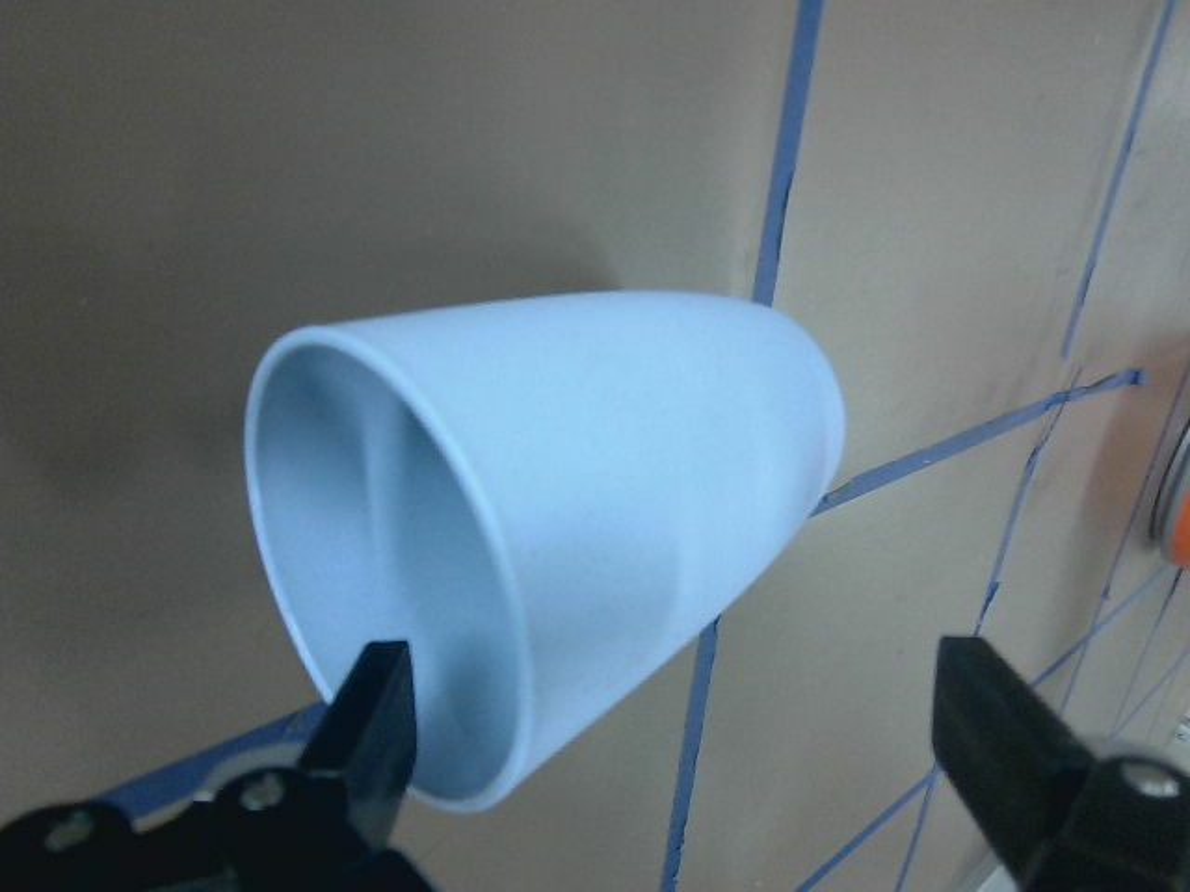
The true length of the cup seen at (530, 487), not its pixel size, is 11 cm.
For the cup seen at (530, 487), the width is 7 cm.
